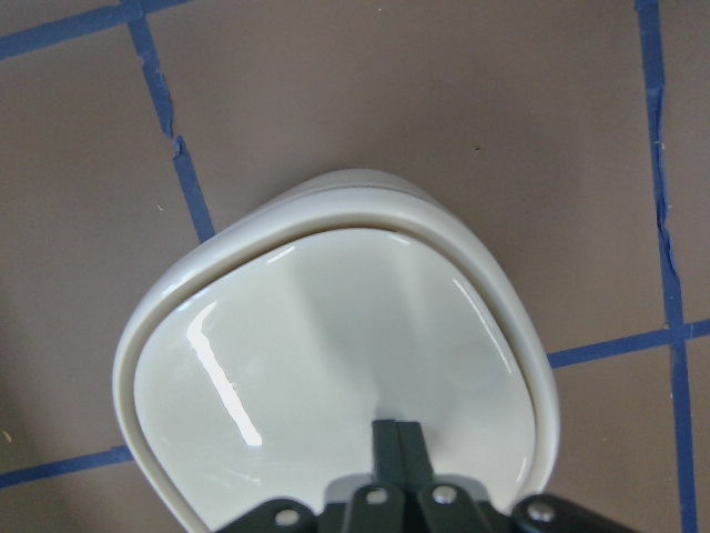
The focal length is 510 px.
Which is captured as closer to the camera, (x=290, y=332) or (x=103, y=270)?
(x=290, y=332)

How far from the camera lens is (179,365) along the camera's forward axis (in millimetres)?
151

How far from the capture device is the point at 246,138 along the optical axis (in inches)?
10.51

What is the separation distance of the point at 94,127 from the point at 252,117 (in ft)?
0.271

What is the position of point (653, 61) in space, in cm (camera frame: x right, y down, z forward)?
(14.5, -10.0, 25.3)

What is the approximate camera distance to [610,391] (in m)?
0.303

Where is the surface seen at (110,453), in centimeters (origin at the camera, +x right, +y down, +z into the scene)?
(-15.8, 12.0, 32.2)

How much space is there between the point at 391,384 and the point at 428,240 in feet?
0.148

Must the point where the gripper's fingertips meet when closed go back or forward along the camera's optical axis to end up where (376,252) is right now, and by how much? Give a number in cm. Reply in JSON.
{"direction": "back", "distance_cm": 2.0}

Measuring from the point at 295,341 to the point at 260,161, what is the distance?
0.483 feet

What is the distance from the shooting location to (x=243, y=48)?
0.836 ft

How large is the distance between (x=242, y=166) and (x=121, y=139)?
0.210 feet

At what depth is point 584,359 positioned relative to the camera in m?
0.298

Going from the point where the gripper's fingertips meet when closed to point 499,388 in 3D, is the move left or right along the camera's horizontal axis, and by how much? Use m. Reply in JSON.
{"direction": "right", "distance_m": 0.030}

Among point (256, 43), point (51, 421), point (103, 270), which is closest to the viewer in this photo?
point (256, 43)

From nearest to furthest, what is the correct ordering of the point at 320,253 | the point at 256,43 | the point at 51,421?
the point at 320,253, the point at 256,43, the point at 51,421

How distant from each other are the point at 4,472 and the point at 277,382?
286 millimetres

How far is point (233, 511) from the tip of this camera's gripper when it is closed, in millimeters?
57

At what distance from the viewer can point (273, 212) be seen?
0.141m

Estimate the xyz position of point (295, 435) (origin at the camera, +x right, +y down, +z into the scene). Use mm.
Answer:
(-21, 54, 160)

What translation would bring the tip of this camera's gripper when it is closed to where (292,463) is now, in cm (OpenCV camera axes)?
(-3.3, 0.4, 0.3)

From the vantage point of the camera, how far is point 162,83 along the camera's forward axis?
0.259m

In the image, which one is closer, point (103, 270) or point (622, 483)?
point (103, 270)

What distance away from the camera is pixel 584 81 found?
0.840ft

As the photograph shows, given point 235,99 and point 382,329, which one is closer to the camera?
point 382,329

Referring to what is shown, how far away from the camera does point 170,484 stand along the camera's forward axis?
0.166m

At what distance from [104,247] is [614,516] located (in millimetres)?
352
